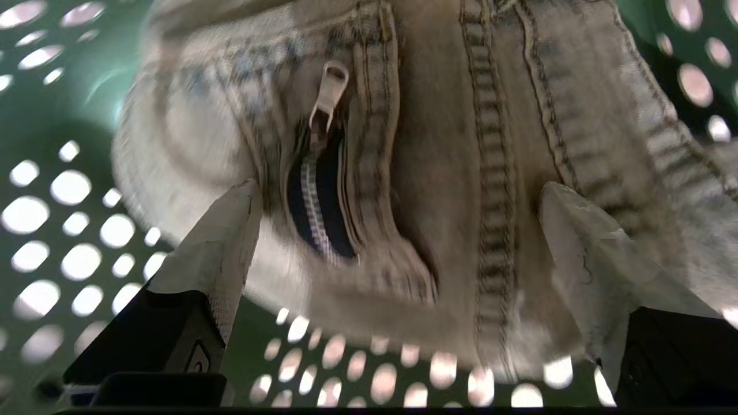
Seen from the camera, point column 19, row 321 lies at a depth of 18 cm.
